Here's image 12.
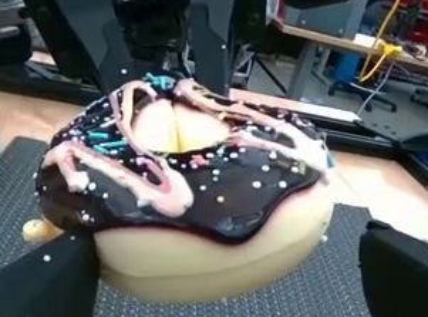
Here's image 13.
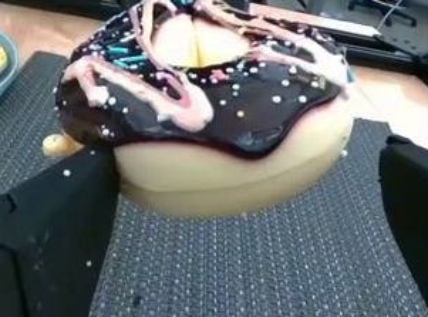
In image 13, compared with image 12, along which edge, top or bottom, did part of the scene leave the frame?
top
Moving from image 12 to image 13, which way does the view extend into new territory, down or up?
down
